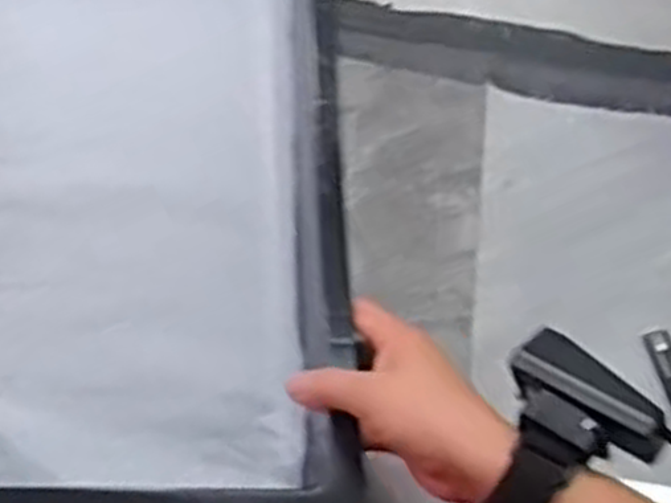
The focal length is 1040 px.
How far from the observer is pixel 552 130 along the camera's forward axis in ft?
2.45

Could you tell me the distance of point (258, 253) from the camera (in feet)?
2.18

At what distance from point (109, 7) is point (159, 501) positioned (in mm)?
343

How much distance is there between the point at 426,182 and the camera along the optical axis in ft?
2.38

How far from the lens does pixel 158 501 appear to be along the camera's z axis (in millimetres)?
542

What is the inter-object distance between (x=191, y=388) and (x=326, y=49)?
220 mm

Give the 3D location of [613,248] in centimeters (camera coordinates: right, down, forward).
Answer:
(18.1, -0.4, 73.0)

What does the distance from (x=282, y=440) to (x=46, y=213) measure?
0.21 meters

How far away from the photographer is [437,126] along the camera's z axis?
0.74 m

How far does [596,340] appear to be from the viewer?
70.7cm

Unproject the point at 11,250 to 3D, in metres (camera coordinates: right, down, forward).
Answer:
(-0.204, 0.000, 0.636)

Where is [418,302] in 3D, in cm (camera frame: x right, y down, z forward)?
(5.2, 3.3, 70.9)

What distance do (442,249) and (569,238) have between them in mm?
86

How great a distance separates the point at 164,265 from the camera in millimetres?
659

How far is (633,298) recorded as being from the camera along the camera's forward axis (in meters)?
0.72

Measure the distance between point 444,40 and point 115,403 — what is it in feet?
1.16

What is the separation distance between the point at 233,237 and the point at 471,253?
161mm

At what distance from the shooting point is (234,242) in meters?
0.67
